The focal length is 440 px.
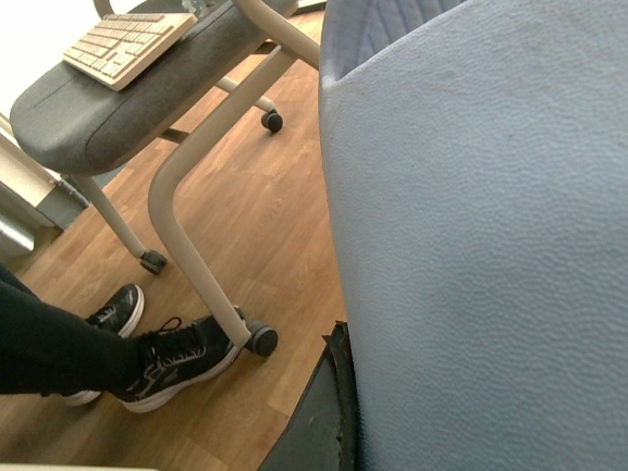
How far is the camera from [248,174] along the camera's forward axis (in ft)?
3.826

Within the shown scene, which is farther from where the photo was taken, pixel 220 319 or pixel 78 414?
pixel 78 414

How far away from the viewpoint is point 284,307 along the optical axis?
2.686 ft

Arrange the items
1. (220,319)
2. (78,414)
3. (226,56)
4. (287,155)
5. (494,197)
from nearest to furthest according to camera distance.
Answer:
1. (494,197)
2. (226,56)
3. (220,319)
4. (78,414)
5. (287,155)

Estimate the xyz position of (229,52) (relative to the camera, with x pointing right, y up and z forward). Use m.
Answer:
(-0.102, 0.219, 0.523)

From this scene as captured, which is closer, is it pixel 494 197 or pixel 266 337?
pixel 494 197

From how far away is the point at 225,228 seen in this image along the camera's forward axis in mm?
1056

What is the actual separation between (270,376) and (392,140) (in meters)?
0.720

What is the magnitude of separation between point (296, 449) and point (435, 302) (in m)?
0.029

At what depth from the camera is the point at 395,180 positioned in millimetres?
66

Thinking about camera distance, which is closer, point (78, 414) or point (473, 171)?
point (473, 171)

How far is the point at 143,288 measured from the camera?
1.010m

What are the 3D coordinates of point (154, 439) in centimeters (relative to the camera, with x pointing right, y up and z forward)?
(-28.5, -36.5, 76.6)

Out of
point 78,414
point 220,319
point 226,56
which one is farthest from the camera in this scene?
point 78,414

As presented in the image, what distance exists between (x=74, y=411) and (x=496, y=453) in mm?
1054

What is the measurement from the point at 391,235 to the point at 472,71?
2.6 cm

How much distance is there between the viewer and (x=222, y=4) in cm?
52.0

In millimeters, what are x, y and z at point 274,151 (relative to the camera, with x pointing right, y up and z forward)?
(-105, 226, 1176)

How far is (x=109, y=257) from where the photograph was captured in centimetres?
116.7

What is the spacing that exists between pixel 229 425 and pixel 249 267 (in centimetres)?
33.2

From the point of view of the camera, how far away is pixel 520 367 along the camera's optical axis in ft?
0.192

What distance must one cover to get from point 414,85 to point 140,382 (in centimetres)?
77.9

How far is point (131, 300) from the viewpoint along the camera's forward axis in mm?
924
